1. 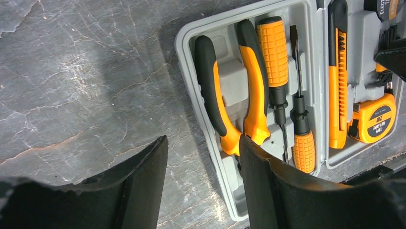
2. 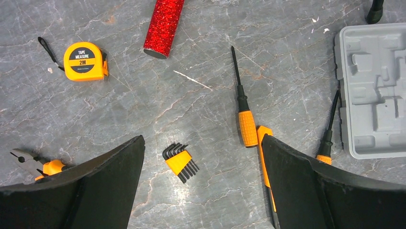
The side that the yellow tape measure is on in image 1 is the right.
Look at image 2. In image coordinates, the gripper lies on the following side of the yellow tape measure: right.
